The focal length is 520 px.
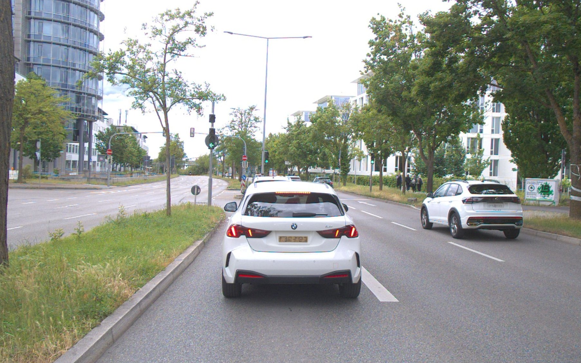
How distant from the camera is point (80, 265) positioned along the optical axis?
7138 millimetres

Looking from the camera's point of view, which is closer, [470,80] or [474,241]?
[474,241]

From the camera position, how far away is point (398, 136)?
38.1 metres

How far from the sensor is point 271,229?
6148mm

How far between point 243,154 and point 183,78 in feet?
141

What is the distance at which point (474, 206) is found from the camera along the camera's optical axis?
13051mm

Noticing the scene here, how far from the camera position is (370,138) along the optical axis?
131ft

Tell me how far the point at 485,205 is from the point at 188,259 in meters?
7.60

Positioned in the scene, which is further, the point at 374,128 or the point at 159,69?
the point at 374,128

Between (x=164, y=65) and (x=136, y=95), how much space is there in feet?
5.13

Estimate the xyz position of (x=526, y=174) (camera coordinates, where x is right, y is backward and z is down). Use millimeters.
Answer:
(14875, -32749, -403)

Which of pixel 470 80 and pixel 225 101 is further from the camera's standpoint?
pixel 470 80

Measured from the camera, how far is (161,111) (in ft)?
51.4

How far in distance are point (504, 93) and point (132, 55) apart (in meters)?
12.8

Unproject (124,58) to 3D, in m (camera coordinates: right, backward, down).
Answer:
(-4.90, -15.23, -3.45)

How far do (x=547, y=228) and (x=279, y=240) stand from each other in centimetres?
1126

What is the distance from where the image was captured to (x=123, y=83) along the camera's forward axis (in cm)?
1366

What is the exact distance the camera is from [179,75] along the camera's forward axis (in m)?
15.3

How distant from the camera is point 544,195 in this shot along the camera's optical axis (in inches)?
1169

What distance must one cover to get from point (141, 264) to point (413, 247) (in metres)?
6.56

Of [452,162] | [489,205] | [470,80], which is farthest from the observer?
[452,162]

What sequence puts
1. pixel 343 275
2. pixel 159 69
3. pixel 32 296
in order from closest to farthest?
pixel 32 296 < pixel 343 275 < pixel 159 69

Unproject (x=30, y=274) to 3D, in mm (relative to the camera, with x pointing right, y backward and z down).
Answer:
(-3028, -6047, 1034)
